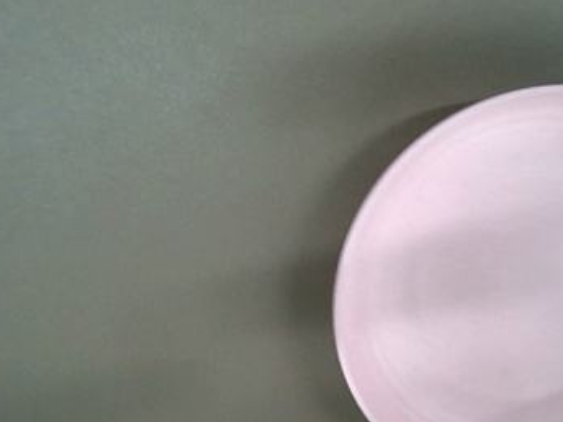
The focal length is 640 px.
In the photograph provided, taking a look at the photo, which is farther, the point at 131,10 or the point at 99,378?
the point at 99,378

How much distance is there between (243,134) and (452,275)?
117mm

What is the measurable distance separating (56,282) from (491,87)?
0.721 ft

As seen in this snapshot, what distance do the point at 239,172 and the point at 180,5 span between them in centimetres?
7.2

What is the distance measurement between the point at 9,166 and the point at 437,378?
0.722 feet

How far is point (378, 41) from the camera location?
0.285m

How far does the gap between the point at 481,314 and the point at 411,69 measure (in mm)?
122

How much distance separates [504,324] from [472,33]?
0.457ft

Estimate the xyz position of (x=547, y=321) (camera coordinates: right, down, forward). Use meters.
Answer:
(0.134, 0.055, 0.302)

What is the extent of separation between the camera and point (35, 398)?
1.057 ft

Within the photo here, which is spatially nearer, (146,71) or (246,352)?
(146,71)

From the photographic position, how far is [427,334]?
30.3cm

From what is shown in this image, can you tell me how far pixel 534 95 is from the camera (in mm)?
266

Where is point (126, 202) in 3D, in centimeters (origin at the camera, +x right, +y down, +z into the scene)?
(-6.8, -0.3, 30.2)

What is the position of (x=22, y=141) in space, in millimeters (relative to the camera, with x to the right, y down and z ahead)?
(-110, -29, 298)

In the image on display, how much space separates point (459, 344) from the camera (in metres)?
0.304

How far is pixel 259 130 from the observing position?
11.56 inches

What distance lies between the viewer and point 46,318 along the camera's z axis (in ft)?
1.029

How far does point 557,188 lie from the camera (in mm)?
288

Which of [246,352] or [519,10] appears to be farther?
[246,352]

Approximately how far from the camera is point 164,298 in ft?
1.018
